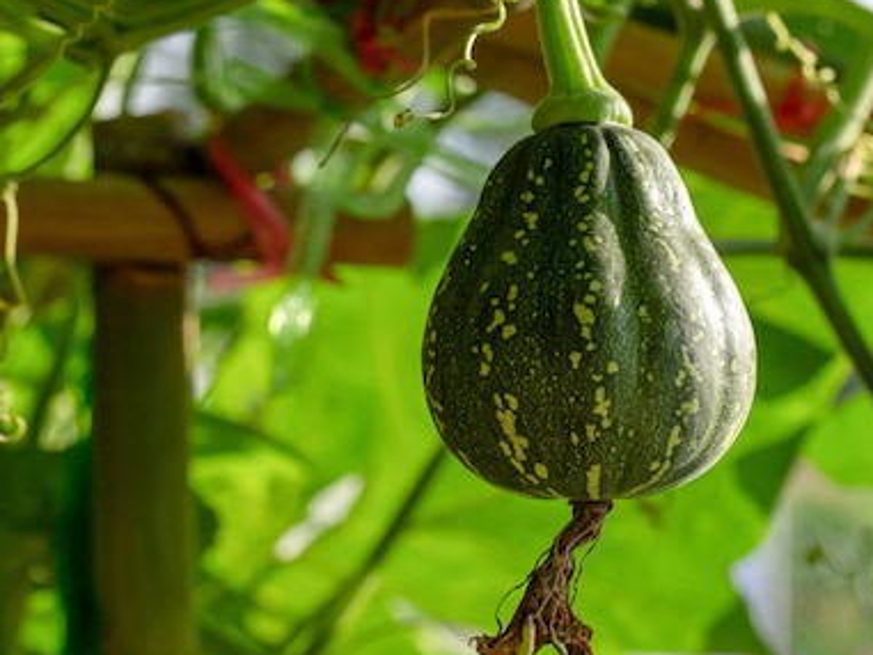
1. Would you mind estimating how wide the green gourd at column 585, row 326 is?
11 cm.
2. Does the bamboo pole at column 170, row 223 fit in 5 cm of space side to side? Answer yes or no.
Yes.
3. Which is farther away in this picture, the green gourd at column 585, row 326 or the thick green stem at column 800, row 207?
The thick green stem.
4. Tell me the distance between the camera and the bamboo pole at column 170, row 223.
116 cm.
